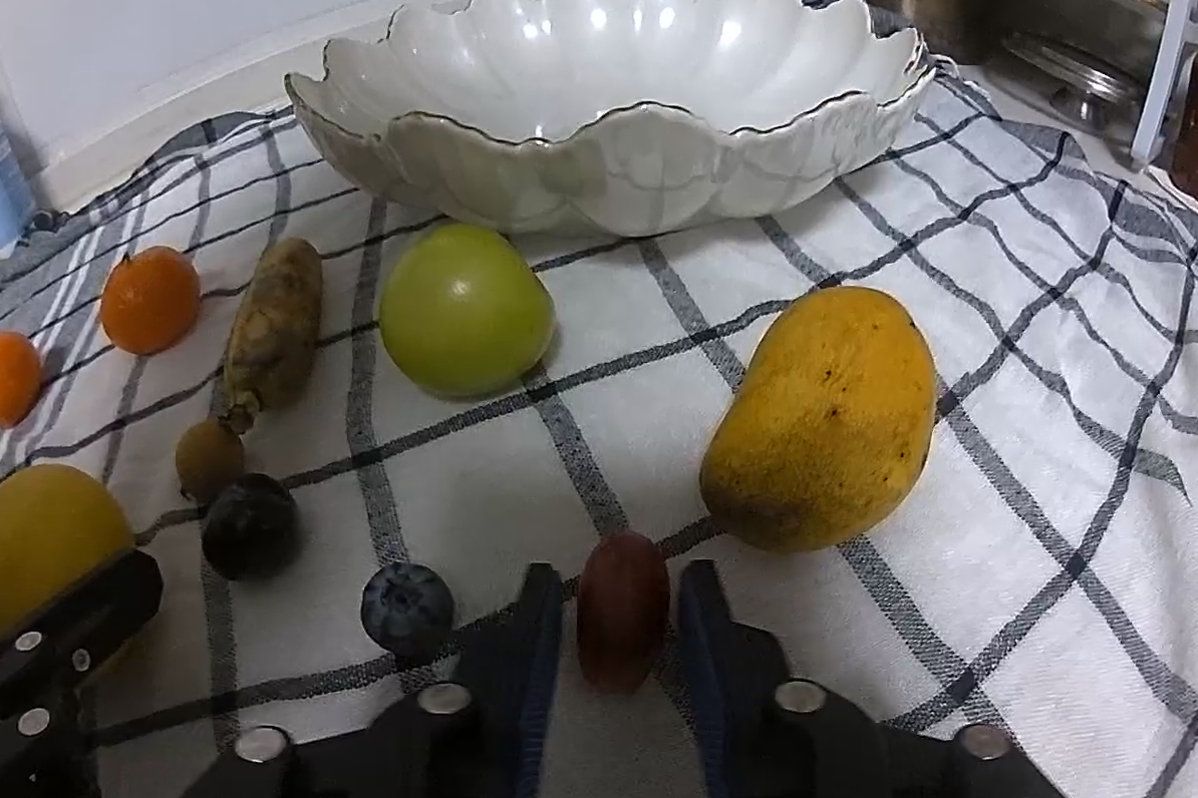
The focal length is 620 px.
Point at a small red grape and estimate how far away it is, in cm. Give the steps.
Pixel: (622, 622)
Edge pixels: (624, 530), (624, 694)
Size in pixels = 694 - 530 = 164 px
Actual size ~ 3.4 cm
Distance = focal length * actual size / size in pixels = 620 * 3.4 / 164 = 12.9 cm
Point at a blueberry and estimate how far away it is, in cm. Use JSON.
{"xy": [406, 607], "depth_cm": 12.2}
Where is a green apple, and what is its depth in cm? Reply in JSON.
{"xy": [465, 311], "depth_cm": 15.1}
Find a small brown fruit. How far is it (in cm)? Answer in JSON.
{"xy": [211, 458], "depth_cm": 14.8}
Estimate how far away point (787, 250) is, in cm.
22.2
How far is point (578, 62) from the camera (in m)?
0.34
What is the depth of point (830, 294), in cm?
15.0
